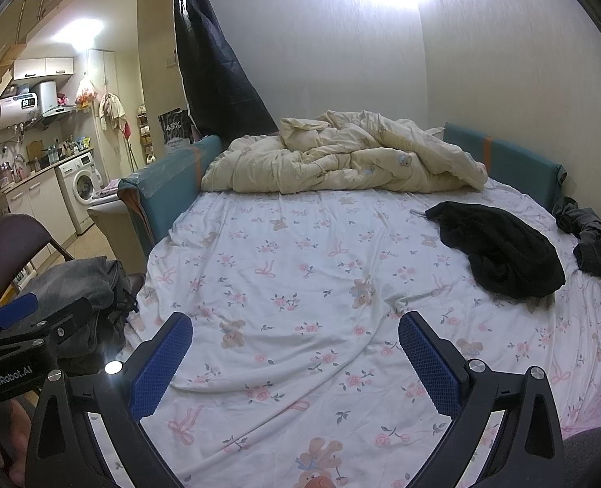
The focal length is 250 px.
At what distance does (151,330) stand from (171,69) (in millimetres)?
1685

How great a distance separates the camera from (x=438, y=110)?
1429mm

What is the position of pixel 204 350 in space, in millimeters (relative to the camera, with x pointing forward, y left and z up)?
(356, 155, -172)

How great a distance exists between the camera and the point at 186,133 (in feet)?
4.423

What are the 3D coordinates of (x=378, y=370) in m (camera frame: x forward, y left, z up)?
(0.310, -0.111, -0.180)

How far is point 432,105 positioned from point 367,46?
647 mm

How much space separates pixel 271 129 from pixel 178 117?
616mm

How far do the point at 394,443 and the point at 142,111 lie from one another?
4.126m

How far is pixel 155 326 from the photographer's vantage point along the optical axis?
378mm

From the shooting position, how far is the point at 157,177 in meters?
0.597

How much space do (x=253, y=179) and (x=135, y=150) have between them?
10.290 feet

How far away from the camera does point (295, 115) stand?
5.121 feet

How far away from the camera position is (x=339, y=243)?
0.602 meters

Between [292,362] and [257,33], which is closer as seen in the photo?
[292,362]

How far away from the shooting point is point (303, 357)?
13.54 inches

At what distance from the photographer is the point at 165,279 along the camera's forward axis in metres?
0.487

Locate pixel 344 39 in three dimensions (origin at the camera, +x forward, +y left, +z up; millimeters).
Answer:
(1265, -305, 1402)

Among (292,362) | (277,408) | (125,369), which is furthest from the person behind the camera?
(292,362)

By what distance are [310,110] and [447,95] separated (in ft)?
3.240

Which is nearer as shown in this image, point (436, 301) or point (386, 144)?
point (436, 301)

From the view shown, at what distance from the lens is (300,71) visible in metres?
1.392

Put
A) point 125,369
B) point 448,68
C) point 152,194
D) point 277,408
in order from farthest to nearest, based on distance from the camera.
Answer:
1. point 448,68
2. point 152,194
3. point 277,408
4. point 125,369

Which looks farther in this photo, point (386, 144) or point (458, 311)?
point (386, 144)
